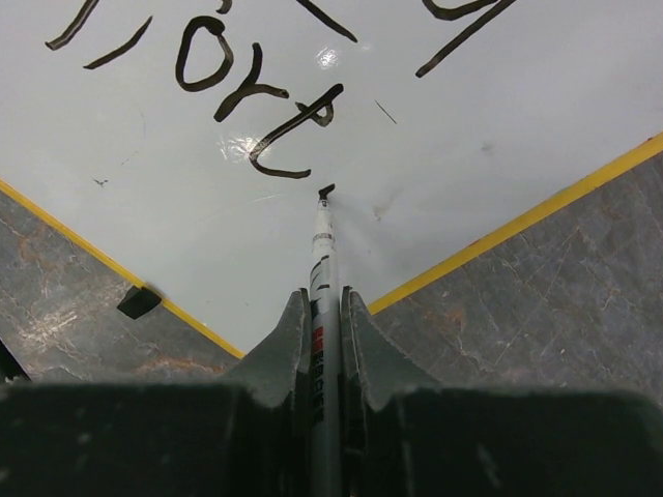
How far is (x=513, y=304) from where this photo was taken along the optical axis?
0.344m

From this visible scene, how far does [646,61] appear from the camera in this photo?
129mm

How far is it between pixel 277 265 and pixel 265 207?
0.106ft

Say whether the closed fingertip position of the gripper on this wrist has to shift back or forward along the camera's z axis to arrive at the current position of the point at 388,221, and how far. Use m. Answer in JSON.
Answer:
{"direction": "forward", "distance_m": 0.036}

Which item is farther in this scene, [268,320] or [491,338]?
[491,338]

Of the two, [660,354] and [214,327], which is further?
[660,354]

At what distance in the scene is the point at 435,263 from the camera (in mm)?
193

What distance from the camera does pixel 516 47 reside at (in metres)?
0.136

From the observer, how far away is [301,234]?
200 mm

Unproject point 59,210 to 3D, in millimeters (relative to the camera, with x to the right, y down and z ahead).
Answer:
(-140, -19, 230)

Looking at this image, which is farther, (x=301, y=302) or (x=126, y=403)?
(x=301, y=302)

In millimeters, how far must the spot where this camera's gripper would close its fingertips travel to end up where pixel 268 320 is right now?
100

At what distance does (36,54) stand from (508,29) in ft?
0.574

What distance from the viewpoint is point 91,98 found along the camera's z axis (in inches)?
7.19

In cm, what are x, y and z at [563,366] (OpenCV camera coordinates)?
(19.2, 9.8, 36.7)

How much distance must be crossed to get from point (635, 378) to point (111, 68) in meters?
0.453

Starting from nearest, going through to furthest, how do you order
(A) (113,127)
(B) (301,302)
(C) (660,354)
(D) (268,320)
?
(B) (301,302)
(A) (113,127)
(D) (268,320)
(C) (660,354)

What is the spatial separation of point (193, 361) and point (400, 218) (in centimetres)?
18.2

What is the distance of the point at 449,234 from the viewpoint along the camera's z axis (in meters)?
0.183

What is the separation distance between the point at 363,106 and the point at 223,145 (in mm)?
60

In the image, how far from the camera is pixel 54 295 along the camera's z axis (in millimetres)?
266

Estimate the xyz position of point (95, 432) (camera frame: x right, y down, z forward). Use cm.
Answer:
(-1.7, 1.3, 3.2)

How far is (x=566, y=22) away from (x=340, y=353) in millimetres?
115

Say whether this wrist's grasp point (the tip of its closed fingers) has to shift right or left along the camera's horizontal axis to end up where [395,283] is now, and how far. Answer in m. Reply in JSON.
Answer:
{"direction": "right", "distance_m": 0.029}

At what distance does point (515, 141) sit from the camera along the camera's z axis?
0.153 meters

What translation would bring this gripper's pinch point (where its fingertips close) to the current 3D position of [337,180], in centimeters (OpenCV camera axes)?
(0.2, -4.4, 3.0)

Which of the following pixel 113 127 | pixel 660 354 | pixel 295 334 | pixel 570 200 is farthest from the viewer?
pixel 660 354
